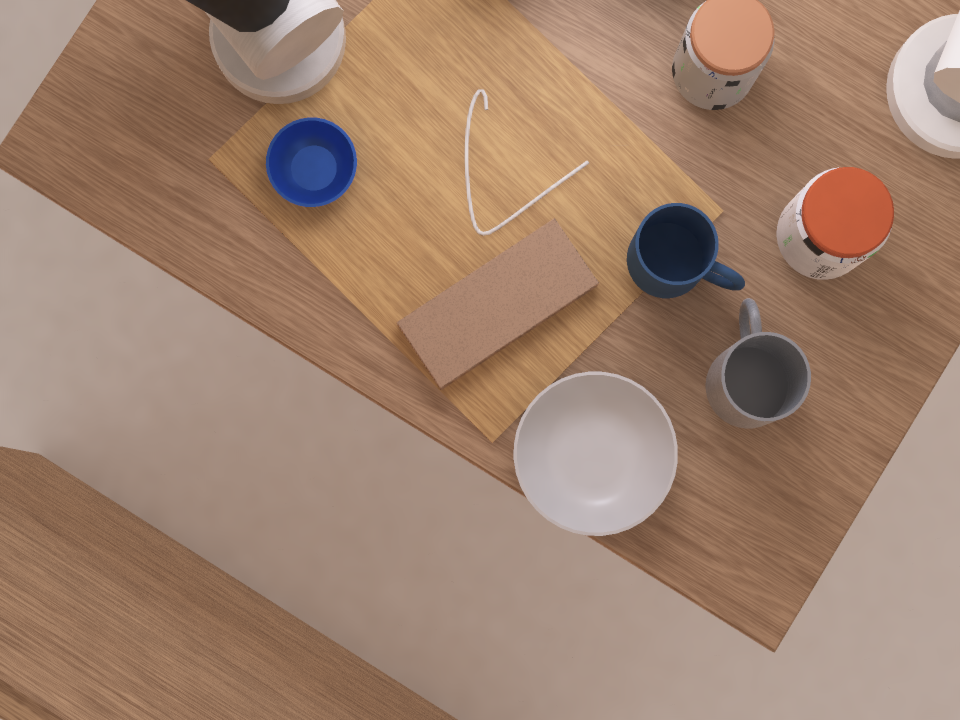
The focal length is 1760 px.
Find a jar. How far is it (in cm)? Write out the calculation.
Pixel: (835, 223)
Opposite edges: (802, 189), (868, 256)
Span in pixels = √((868 − 802)² + (256 − 189)²) = 94 px
Actual span ≈ 8.3 cm
Distance from the camera = focal length × actual span ÷ span in pixels = 1760 × 8.3 ÷ 94 = 155.4 cm
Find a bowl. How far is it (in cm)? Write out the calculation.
Pixel: (595, 453)
Opposite edges: (514, 454), (677, 454)
Span in pixels = 677 − 514 = 163 px
Actual span ≈ 15.1 cm
Distance from the camera = focal length × actual span ÷ span in pixels = 1760 × 15.1 ÷ 163 = 163.0 cm
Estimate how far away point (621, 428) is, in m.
1.656
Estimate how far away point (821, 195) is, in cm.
155.6
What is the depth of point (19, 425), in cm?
254.0
